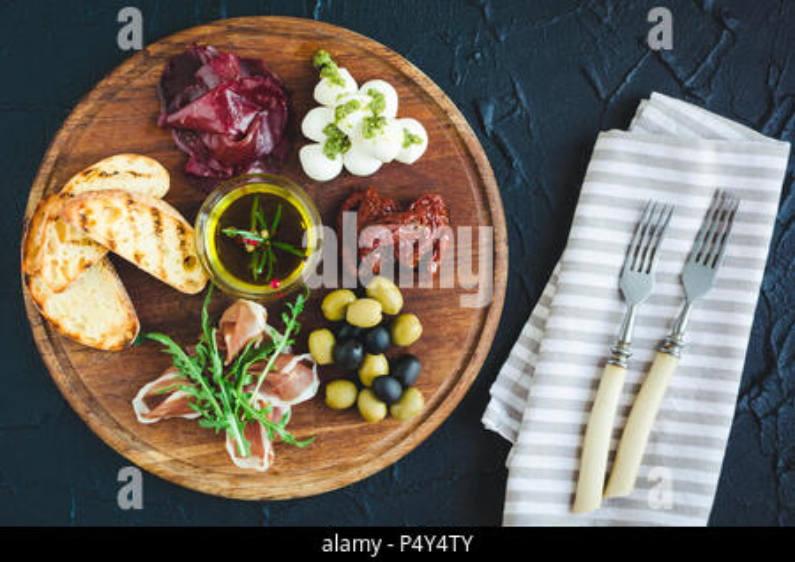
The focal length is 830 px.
**Estimate the distance from the camera to the spot at (135, 283). Tell me briefly.**
About 537 millimetres.

**Is it more than 900 millimetres from the camera to the glass bowl of olive oil?**
No

**What's the distance to the rosemary sprig from the camera position? Tell me briefly.**
The camera is 516 millimetres from the rosemary sprig.

**Please report the distance between the lens and the silver fork @ (619, 354). Tell me briefly.**
I'd say 528 millimetres.

**The fresh herb garnish @ (234, 379) — depth? Tell me briefly.**
The fresh herb garnish @ (234, 379) sits about 530 millimetres away.

**How far from the camera would you say the spot at (34, 75) is? Tell me briefly.**
570 millimetres from the camera.

